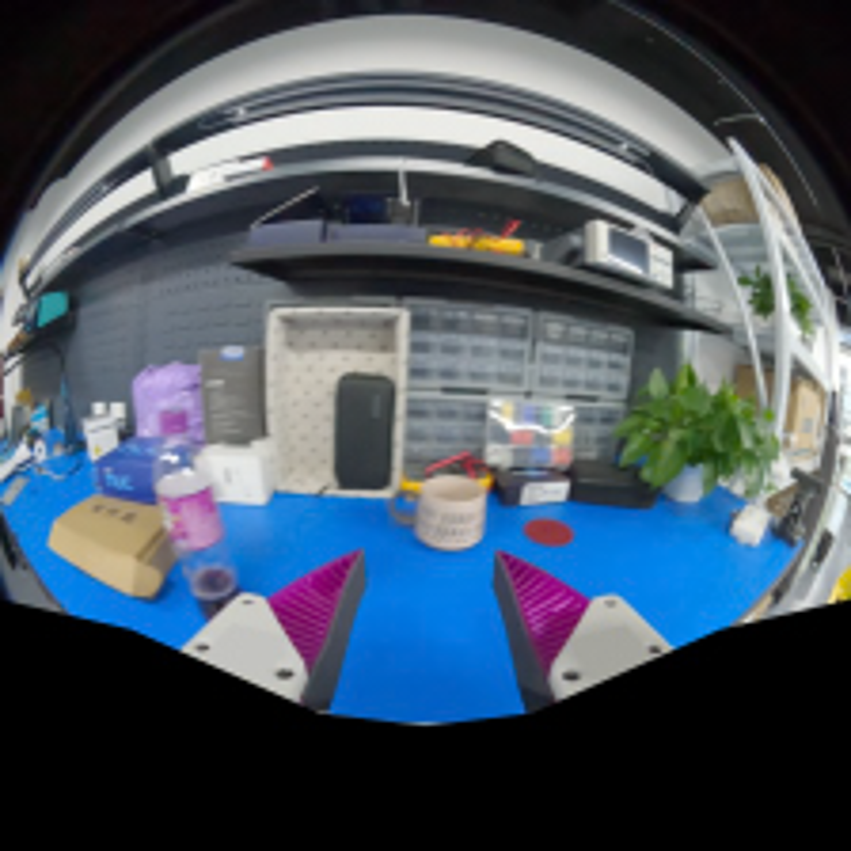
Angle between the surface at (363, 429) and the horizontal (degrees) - 88 degrees
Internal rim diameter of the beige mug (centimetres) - 8.8 cm
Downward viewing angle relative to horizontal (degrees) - 14 degrees
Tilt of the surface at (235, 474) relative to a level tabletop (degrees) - 88 degrees
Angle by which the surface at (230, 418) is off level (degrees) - 86 degrees
